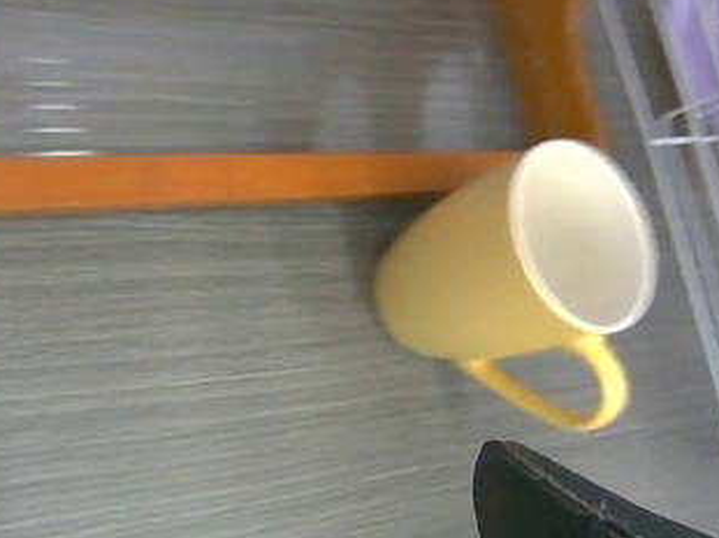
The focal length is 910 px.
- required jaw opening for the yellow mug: 3.7 inches
